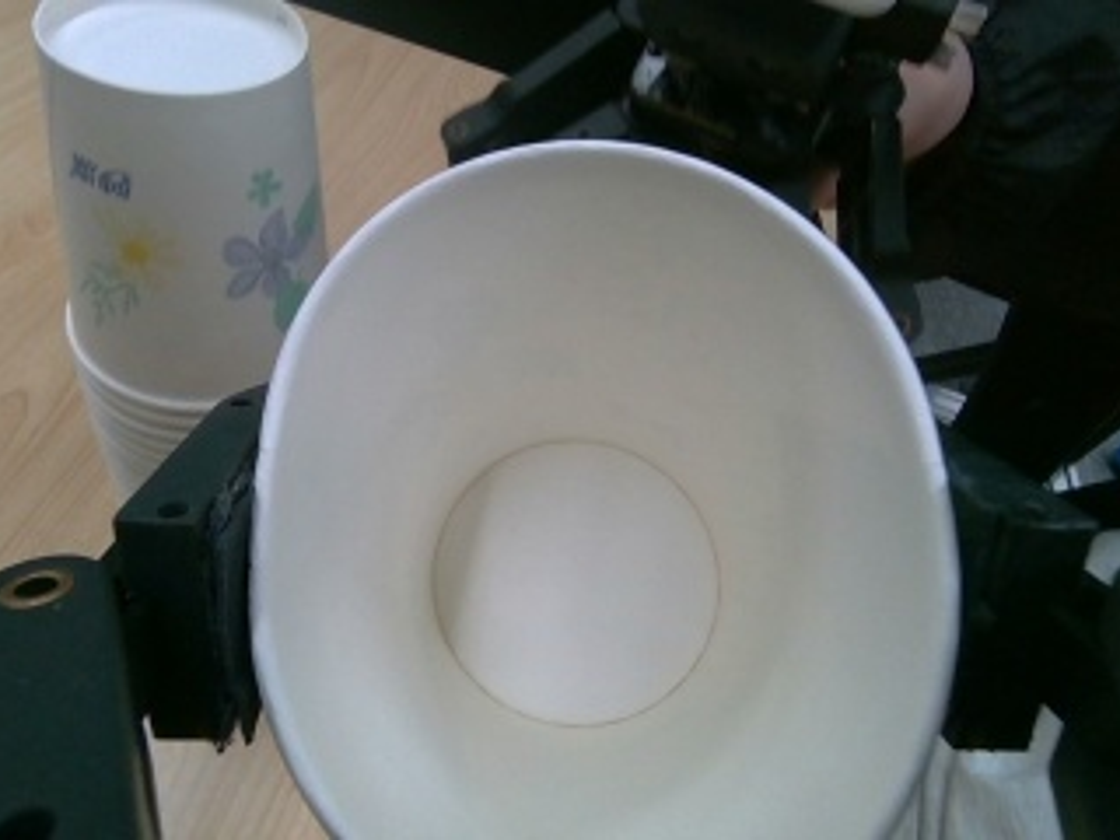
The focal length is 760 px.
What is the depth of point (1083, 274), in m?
0.288
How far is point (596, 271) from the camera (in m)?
0.088
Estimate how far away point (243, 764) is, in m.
0.228
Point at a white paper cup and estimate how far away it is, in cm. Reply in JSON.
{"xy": [183, 145], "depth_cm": 14.8}
